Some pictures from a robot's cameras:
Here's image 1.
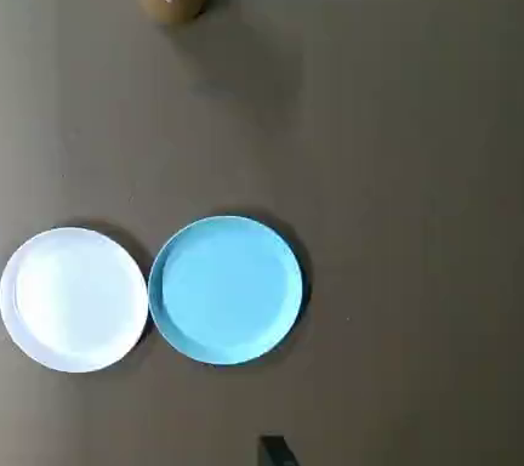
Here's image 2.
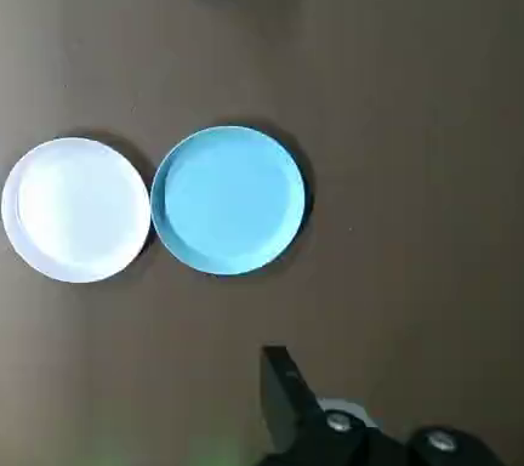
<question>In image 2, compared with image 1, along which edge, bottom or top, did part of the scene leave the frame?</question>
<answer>top</answer>
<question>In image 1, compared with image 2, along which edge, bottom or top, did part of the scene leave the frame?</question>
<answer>bottom</answer>
